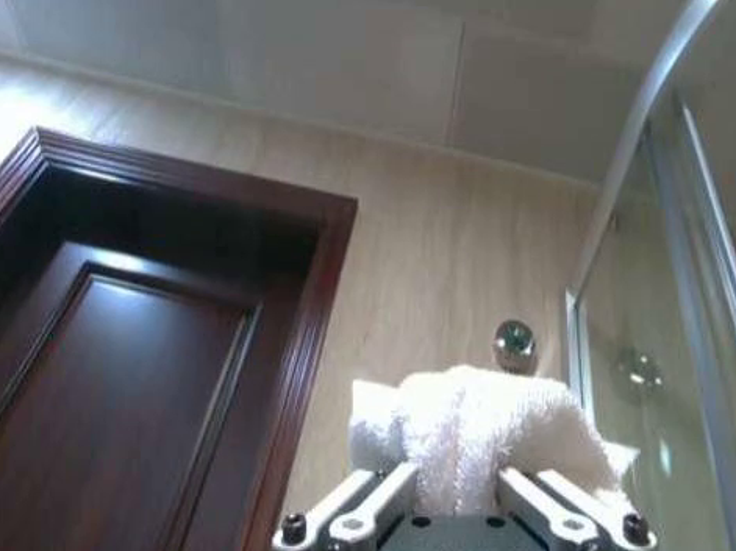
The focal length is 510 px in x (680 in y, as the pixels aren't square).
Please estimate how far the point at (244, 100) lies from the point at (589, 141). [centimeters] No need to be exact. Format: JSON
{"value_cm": 98}

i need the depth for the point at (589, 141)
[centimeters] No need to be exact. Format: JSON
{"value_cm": 132}

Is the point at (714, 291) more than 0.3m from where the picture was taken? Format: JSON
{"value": true}

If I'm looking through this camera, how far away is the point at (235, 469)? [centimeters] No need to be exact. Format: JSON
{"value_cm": 107}

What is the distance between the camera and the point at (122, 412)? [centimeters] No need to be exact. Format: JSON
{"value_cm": 114}

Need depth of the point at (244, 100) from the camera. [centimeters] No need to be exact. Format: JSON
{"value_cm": 152}

